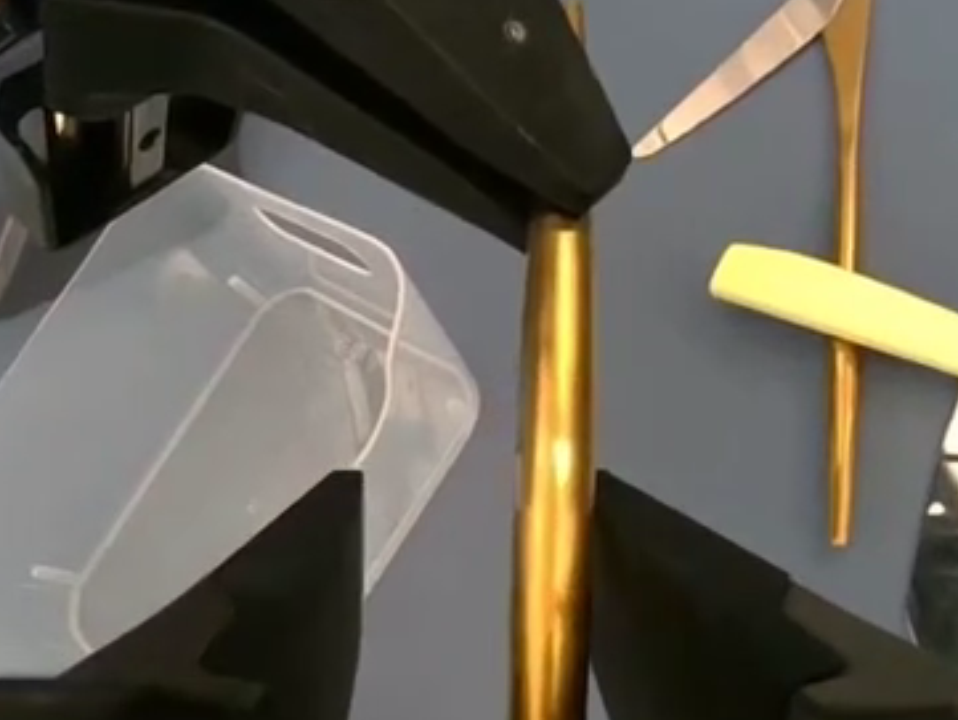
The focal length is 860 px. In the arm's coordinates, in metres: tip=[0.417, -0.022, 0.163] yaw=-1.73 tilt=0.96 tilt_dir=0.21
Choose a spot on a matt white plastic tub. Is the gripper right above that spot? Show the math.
Matt white plastic tub: at (237, 362)
Spot straight below the gripper: (703, 689)
Offset right in the picture ≈ -0.168 m
Offset up in the picture ≈ 0.146 m
Picture right, in the arm's axes = (cos(yaw), sin(yaw)) = (cos(-1.73), sin(-1.73)) = (-0.159, -0.987)
Picture up, in the arm's axes = (-sin(yaw), cos(yaw)) = (0.987, -0.159)
Move = offset right × picture right + offset up × picture up = -0.168 × (-0.159, -0.987) + 0.146 × (0.987, -0.159) = (0.171, 0.143) m
New position = tip + move = (0.417, -0.022) + (0.171, 0.143) = (0.588, 0.121) m
Distance to move = √(0.171² + 0.143²) = 0.223 m
Lined up (within 0.02 m)? 0.223 ≥ 0.02, so no
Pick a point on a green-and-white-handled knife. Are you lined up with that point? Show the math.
Green-and-white-handled knife: at (805, 14)
Spot straight below the gripper: (703, 689)
Offset right in the picture ≈ 0.079 m
Offset up in the picture ≈ 0.223 m
Picture right, in the arm's axes = (cos(yaw), sin(yaw)) = (cos(-1.73), sin(-1.73)) = (-0.159, -0.987)
Picture up, in the arm's axes = (-sin(yaw), cos(yaw)) = (0.987, -0.159)
Move = offset right × picture right + offset up × picture up = 0.079 × (-0.159, -0.987) + 0.223 × (0.987, -0.159) = (0.208, -0.113) m
New position = tip + move = (0.417, -0.022) + (0.208, -0.113) = (0.625, -0.135) m
Distance to move = √(0.208² + (-0.113)²) = 0.237 m
Lined up (within 0.02 m)? 0.237 ≥ 0.02, so no
